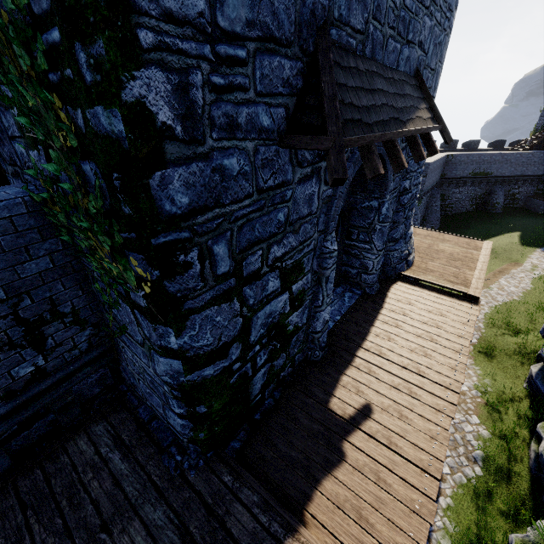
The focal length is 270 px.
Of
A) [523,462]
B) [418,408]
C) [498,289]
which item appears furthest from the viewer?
[498,289]

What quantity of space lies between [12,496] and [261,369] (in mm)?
3986

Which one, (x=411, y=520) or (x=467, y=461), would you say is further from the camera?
(x=467, y=461)

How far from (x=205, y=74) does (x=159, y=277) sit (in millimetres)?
1860

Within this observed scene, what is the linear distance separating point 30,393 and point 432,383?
7002 mm

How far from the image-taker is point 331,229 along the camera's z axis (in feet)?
16.7

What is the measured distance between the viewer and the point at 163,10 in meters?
1.92

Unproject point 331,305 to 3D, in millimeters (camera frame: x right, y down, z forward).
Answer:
(1748, 979, 7934)

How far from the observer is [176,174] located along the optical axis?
2.38m

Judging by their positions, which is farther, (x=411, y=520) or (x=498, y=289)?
(x=498, y=289)

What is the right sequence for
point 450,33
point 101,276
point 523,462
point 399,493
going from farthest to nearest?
point 523,462
point 450,33
point 399,493
point 101,276

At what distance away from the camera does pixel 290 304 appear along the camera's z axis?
484 cm

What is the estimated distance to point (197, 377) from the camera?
3.54 meters

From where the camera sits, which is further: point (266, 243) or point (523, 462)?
point (523, 462)

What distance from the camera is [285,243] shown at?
13.4 feet

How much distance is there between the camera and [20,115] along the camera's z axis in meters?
2.56

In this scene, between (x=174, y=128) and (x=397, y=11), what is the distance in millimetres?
4981

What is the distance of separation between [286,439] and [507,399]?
466 inches

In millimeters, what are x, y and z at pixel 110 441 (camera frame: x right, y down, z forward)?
(-2727, 2871, 4605)

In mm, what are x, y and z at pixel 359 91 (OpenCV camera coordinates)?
(1205, -2498, 3762)

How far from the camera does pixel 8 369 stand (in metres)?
3.54

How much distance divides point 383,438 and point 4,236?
20.5 ft

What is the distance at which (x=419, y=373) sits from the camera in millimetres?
5910
